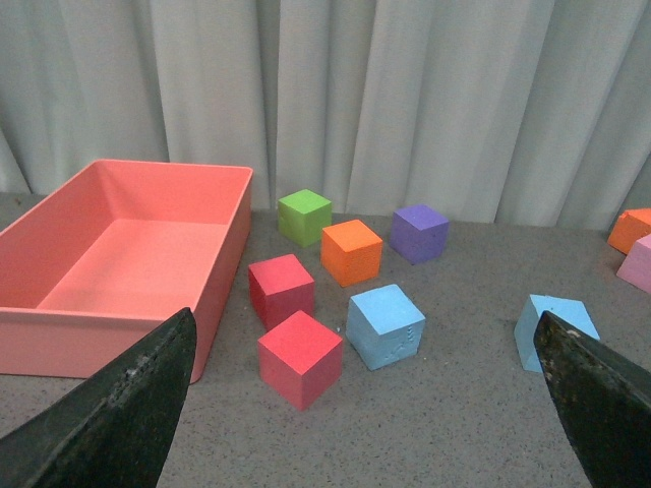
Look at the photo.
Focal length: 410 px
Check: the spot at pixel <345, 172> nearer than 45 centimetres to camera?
No
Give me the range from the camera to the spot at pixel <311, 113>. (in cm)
It's about 62.6 centimetres away.
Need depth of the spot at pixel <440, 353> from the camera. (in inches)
Somewhere near 18.2 inches.
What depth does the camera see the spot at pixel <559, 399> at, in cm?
9.0 centimetres from the camera.
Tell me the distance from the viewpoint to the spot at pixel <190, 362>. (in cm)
9.7 centimetres.
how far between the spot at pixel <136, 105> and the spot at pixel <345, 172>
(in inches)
I get 13.9 inches.
